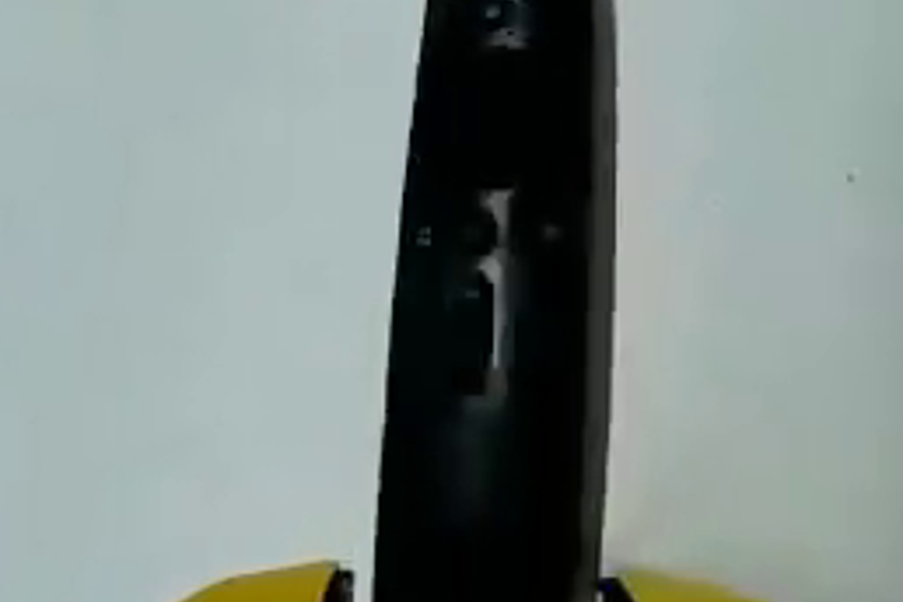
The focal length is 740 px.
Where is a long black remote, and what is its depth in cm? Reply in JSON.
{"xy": [477, 519], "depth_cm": 11.8}
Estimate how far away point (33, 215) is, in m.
0.204
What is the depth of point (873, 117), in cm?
13.1
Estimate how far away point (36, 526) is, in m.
0.170
